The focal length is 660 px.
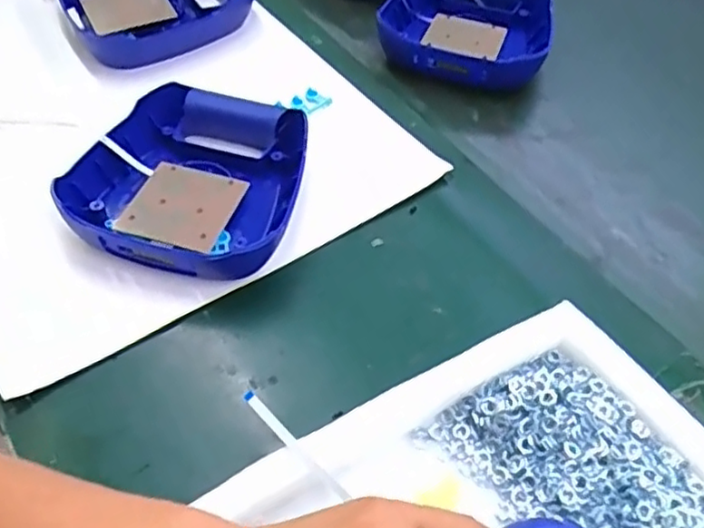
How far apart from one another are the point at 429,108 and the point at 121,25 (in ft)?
1.01

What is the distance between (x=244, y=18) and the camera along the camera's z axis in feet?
2.24

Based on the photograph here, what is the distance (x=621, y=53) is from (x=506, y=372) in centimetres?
45.4

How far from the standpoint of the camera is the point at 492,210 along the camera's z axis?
0.54m

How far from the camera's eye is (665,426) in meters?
0.39

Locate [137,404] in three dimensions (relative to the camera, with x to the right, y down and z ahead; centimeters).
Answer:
(-13.4, 8.7, 41.3)

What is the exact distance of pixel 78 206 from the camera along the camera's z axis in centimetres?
47.4

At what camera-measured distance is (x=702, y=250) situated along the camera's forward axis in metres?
0.53

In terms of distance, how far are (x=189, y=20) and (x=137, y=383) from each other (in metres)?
0.39

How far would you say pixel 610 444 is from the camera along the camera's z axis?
14.90 inches

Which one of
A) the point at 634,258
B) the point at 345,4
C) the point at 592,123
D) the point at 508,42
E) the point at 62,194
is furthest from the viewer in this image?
the point at 345,4

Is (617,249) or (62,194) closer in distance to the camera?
(62,194)

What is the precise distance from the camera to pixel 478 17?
27.49 inches

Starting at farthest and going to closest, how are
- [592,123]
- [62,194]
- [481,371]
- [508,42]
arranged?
1. [508,42]
2. [592,123]
3. [62,194]
4. [481,371]

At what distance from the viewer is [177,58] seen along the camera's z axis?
657 millimetres

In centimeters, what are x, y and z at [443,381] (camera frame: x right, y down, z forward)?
(5.5, 7.1, 40.3)

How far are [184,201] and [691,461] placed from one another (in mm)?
374

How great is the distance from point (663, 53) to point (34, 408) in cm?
68.9

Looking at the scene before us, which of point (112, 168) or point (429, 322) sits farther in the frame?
point (112, 168)

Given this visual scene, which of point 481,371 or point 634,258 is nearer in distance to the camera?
point 481,371

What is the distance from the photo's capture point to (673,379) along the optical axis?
0.45 m

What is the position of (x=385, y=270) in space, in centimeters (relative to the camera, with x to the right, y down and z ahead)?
(2.5, 0.5, 49.8)

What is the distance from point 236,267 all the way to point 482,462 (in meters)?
0.21
